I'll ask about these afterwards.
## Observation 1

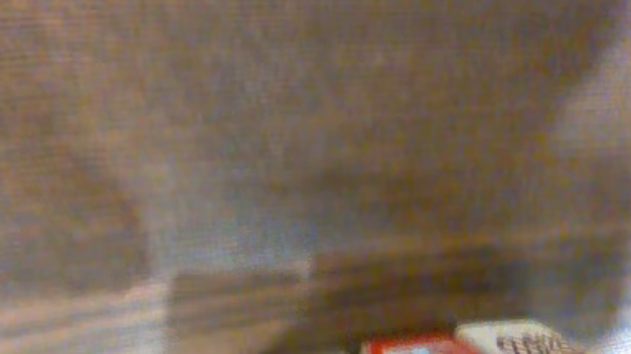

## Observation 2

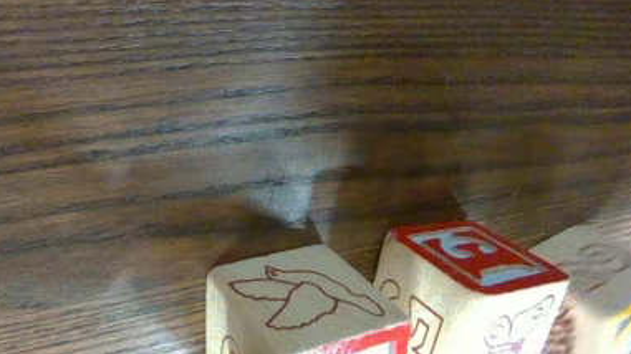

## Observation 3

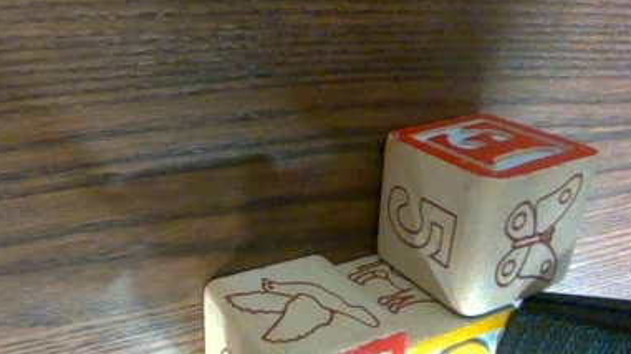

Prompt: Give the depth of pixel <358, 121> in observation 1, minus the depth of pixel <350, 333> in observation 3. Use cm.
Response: 2.1 centimeters

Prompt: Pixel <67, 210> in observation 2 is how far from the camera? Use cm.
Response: 9.0 centimeters

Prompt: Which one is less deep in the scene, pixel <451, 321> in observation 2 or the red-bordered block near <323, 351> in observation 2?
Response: The red-bordered block near <323, 351> in observation 2

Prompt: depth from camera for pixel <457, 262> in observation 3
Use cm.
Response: 11.1 centimeters

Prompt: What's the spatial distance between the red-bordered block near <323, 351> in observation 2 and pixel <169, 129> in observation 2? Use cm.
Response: 4.8 centimeters

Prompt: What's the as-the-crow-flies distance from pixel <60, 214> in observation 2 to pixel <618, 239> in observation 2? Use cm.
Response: 18.1 centimeters

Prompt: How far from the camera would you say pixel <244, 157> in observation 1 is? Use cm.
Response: 11.2 centimeters

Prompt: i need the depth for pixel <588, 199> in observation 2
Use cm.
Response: 17.7 centimeters

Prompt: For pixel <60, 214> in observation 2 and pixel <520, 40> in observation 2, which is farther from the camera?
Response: Pixel <520, 40> in observation 2

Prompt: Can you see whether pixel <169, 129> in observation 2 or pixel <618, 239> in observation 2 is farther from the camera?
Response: Pixel <618, 239> in observation 2

